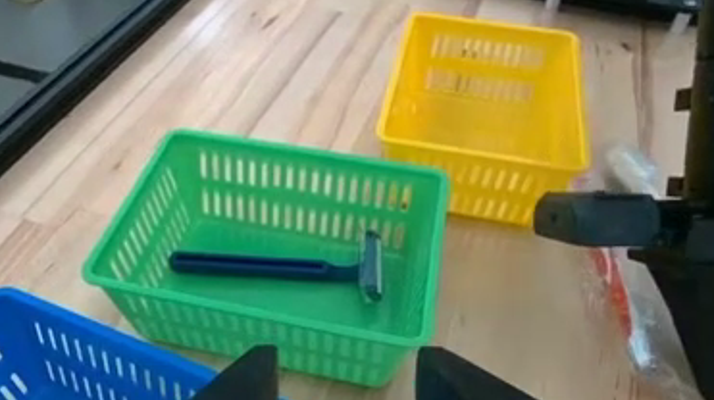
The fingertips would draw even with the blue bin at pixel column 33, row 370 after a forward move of 6.0 inches.
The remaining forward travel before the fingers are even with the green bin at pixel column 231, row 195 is 9.9 inches.
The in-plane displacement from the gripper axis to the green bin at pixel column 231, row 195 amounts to 1.8 inches left and 1.0 inches down.
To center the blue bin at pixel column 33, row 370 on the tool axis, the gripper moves 5.1 inches left and 3.3 inches down.
